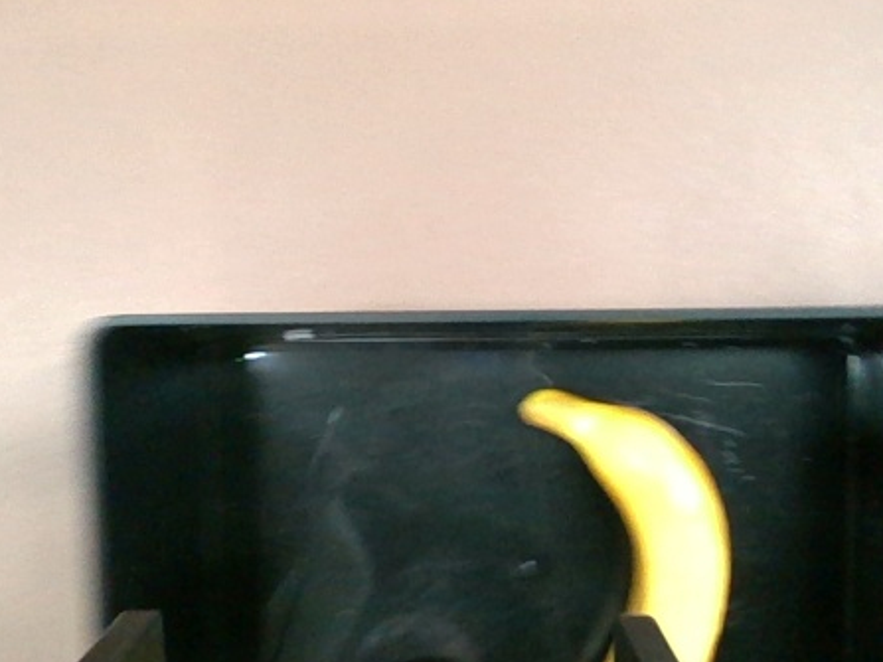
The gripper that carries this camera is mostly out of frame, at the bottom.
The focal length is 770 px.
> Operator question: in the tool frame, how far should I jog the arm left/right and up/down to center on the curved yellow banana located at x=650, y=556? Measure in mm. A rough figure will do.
100 to the right / 32 down
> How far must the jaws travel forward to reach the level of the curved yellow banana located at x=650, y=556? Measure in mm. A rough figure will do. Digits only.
156
